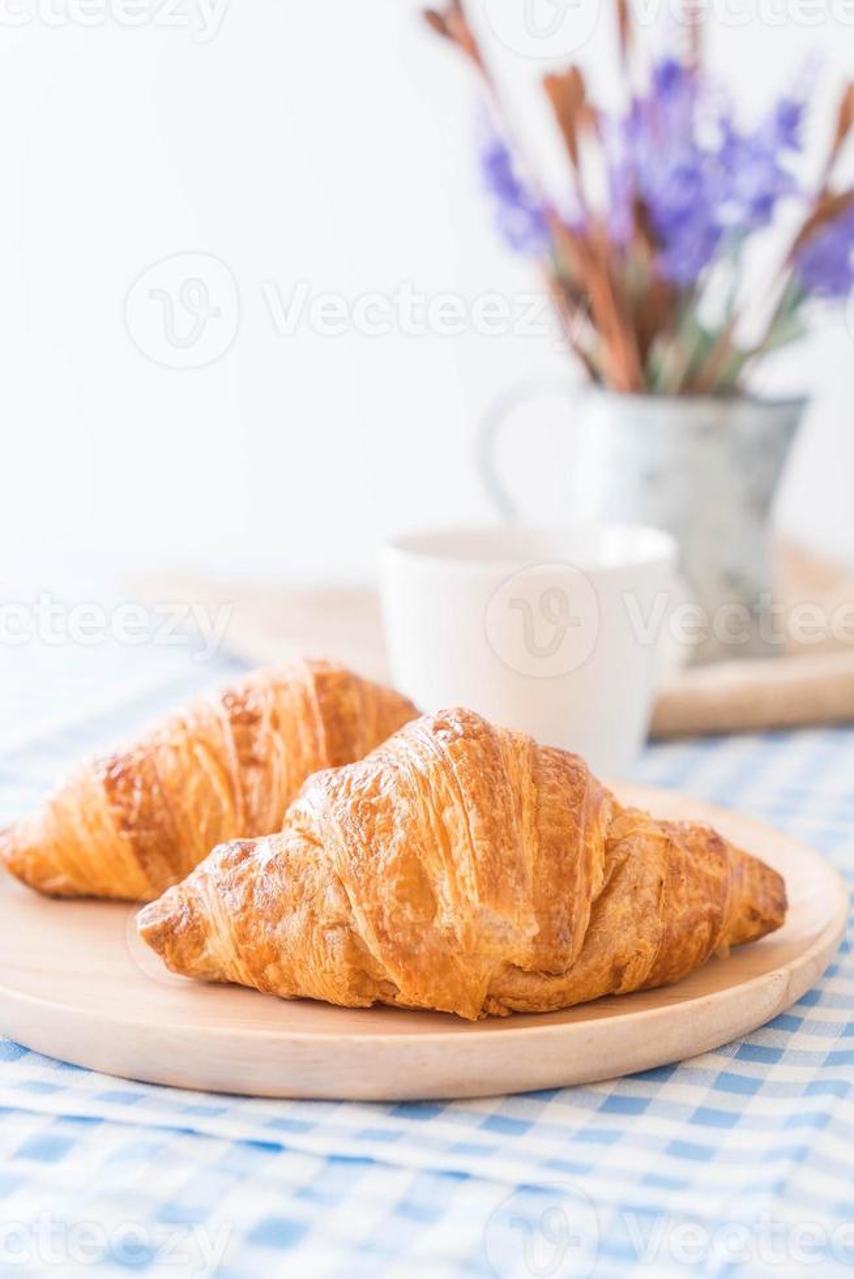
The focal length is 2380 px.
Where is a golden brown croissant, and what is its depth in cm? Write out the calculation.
Pixel: (462, 882)
Opposite edges: (144, 914), (776, 877)
Size in the image = √((776 - 144)² + (914 - 877)²) = 633 px
Real size ≈ 14.2 cm
Distance = focal length × real size / size in the image = 2380 × 14.2 / 633 = 53.4 cm
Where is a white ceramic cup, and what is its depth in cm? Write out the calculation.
Pixel: (534, 629)
Opposite edges: (383, 595), (657, 658)
Size in the image = √((657 - 383)² + (658 - 595)²) = 281 px
Real size ≈ 8.2 cm
Distance = focal length × real size / size in the image = 2380 × 8.2 / 281 = 69.5 cm
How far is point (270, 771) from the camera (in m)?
0.600
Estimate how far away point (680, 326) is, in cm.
81.8
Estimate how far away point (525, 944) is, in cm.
52.2
